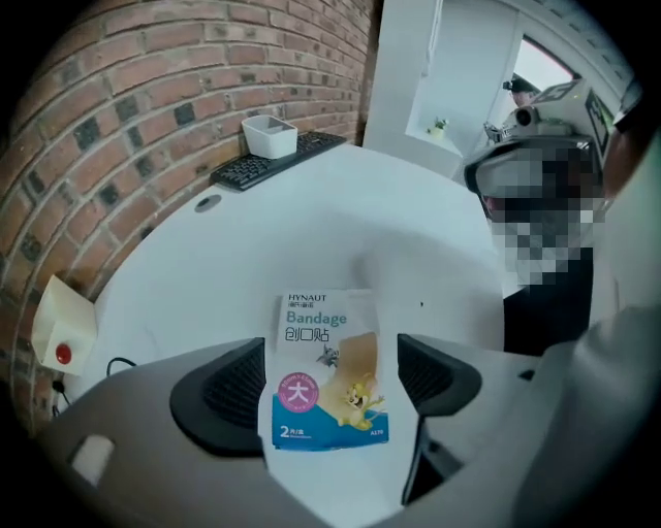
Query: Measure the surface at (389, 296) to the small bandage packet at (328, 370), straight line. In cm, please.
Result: 10.3 cm.
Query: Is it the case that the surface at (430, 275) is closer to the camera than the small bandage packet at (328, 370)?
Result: No.
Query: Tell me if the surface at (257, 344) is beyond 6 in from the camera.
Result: No.
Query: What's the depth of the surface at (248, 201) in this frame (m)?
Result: 0.254 m.
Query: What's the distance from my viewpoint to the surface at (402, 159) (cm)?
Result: 83.4 cm.
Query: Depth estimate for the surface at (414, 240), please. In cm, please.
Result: 22.5 cm.
